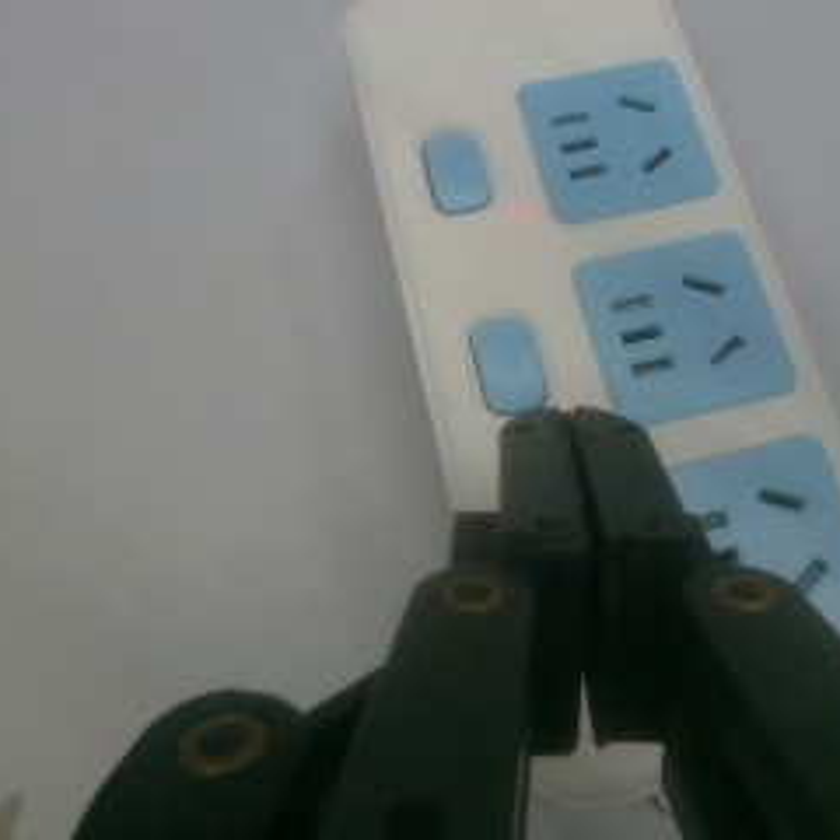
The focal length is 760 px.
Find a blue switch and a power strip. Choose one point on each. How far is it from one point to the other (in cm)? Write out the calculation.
Blue switch: at (502, 341), depth ~ 13.9 cm
Power strip: at (596, 292), depth ~ 14.2 cm
Difference in the image plane ~ 2.0 cm
Depth difference = 14.2 - 13.9 = 0.3 cm
Total distance = sqrt(difference in the image plane**2 + depth difference**2) = sqrt(2.0**2 + 0.3**2) = 2.0 cm
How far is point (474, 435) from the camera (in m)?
0.134
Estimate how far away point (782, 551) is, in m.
0.128
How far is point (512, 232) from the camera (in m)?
0.146
